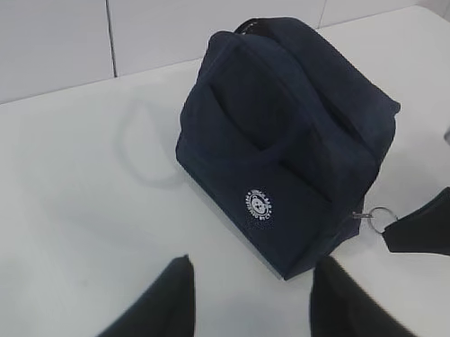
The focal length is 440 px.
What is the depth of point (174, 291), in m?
0.10
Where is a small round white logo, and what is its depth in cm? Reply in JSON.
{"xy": [258, 203], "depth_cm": 42.8}
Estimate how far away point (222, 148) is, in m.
0.43
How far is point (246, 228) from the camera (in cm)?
46.4
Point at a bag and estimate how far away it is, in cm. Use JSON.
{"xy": [287, 130], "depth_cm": 36.7}
